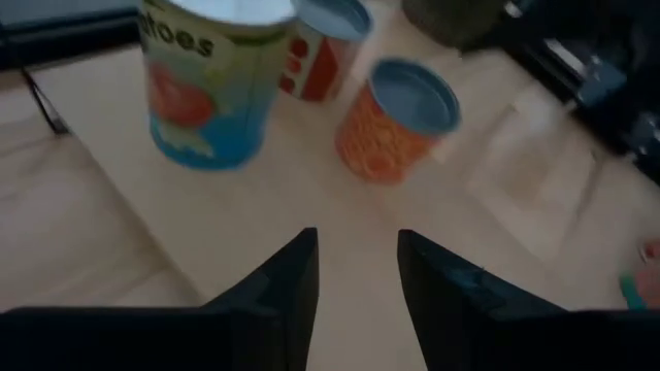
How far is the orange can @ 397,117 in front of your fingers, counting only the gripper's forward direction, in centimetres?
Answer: 9.6
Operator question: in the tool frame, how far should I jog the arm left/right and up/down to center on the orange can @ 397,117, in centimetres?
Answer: right 2.7; up 2.8
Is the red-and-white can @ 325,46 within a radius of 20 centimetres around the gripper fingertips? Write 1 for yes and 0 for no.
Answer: 1
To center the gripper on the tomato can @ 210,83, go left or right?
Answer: left
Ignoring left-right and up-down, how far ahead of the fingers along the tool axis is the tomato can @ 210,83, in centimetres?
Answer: 4.9
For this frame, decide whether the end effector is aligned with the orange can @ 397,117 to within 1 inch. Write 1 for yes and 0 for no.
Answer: 0
